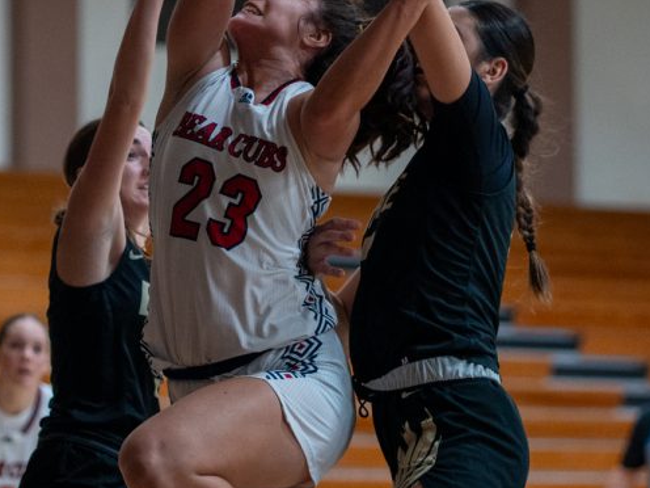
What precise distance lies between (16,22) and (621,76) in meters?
6.17

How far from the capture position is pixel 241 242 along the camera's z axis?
7127 millimetres

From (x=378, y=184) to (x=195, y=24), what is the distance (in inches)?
847

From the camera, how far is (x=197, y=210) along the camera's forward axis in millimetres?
7167

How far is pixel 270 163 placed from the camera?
23.5 feet

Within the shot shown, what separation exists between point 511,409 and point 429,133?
59cm

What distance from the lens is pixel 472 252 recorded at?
708 centimetres

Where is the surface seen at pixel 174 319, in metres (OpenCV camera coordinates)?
(-0.31, 0.16, 7.23)

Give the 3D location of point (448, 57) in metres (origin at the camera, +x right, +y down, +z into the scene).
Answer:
(0.24, -0.36, 6.74)

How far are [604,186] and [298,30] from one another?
22.8 metres

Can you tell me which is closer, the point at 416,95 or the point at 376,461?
the point at 416,95

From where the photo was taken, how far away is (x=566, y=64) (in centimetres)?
2950

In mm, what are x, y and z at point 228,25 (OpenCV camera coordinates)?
(-211, -477, 7607)

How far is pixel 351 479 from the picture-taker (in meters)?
20.4

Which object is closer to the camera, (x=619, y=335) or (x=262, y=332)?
(x=262, y=332)

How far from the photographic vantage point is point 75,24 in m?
26.7

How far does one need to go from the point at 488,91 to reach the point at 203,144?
2.02 ft

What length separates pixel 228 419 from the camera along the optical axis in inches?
267

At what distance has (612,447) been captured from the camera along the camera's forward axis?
877 inches

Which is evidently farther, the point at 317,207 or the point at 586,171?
the point at 586,171

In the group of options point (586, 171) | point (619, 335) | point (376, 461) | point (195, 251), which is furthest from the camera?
point (586, 171)

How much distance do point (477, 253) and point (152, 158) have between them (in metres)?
0.78

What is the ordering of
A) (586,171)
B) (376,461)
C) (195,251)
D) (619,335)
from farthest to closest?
(586,171) > (619,335) > (376,461) > (195,251)
